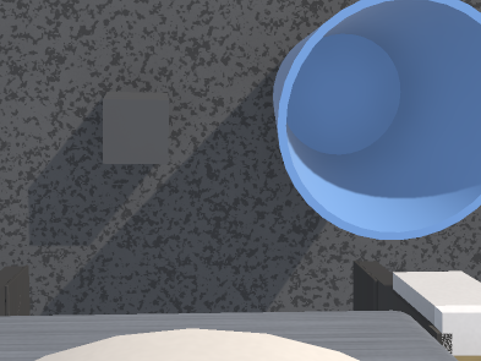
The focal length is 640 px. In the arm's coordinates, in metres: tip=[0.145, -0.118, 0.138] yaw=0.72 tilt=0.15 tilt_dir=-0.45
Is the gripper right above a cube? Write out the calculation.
Cube: at (135, 127)
Where the gripper would land: (171, 174)
Error right in the image ~ -0.016 m
Error up in the image ~ 0.027 m
Image right, in the arm's axes = (cos(yaw), sin(yaw)) = (cos(0.72), sin(0.72)) = (0.752, 0.659)
Image up, in the arm's axes = (-sin(yaw), cos(yaw)) = (-0.659, 0.752)
Move = error right * image right + error up * image up = -0.016 * (0.752, 0.659) + 0.027 * (-0.659, 0.752) = (-0.030, 0.010) m
Target = tip + move = (0.145, -0.118) + (-0.030, 0.010) = (0.115, -0.108) m
Distance to move = sqrt((-0.030)**2 + 0.010**2) = 0.032 m
Lined up (within 0.02 m)? 0.032 >= 0.02, so no
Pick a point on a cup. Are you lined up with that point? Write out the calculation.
Cup: at (399, 114)
Where the gripper would land: (171, 174)
Error right in the image ~ 0.106 m
Error up in the image ~ 0.027 m
Image right, in the arm's axes = (cos(yaw), sin(yaw)) = (cos(0.72), sin(0.72)) = (0.752, 0.659)
Image up, in the arm's axes = (-sin(yaw), cos(yaw)) = (-0.659, 0.752)
Move = error right * image right + error up * image up = 0.106 * (0.752, 0.659) + 0.027 * (-0.659, 0.752) = (0.062, 0.090) m
Target = tip + move = (0.145, -0.118) + (0.062, 0.090) = (0.207, -0.028) m
Distance to move = sqrt(0.062**2 + 0.090**2) = 0.109 m
Lined up (within 0.02 m)? 0.109 >= 0.02, so no
